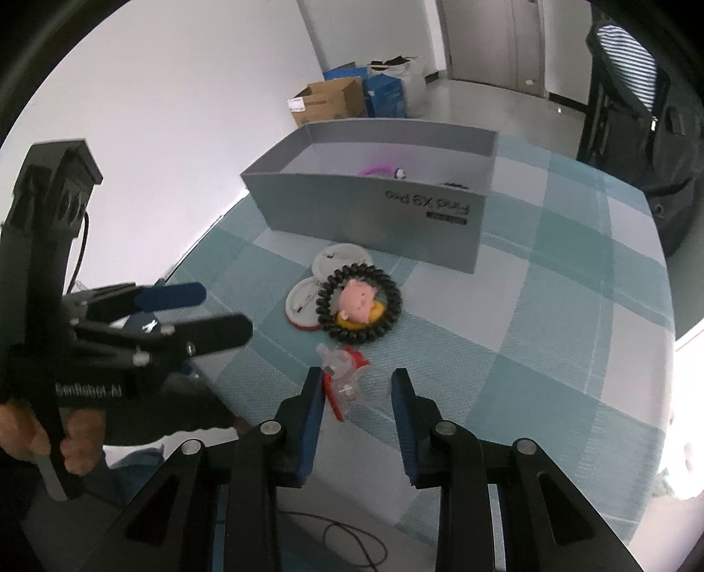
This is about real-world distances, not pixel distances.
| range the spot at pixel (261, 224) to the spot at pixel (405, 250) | 0.146 meters |
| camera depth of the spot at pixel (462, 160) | 0.187 meters |
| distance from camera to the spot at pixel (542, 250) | 0.161 meters |
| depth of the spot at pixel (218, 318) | 0.120 meters |
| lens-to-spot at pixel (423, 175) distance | 0.216 meters |
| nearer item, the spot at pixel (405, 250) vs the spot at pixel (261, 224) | the spot at pixel (405, 250) |
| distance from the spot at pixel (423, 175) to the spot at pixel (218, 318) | 0.199 meters |
